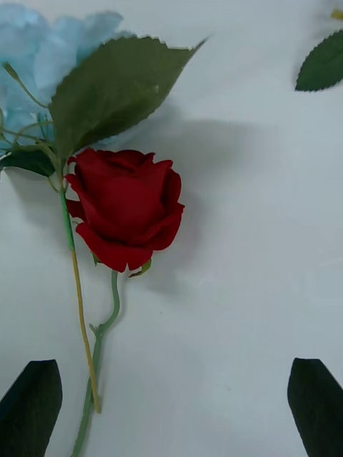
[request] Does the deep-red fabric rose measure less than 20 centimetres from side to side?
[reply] yes
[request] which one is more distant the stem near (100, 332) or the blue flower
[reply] the stem
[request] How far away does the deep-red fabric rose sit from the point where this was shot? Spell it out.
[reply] seventeen centimetres
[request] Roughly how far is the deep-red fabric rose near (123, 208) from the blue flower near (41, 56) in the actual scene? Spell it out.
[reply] nine centimetres
